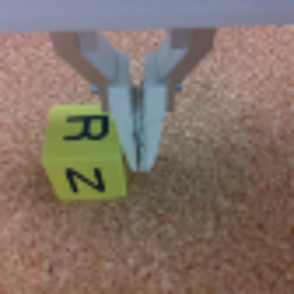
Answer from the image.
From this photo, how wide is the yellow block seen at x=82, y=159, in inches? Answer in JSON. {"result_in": 1.4}
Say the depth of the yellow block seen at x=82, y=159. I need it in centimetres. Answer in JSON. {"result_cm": 17.1}
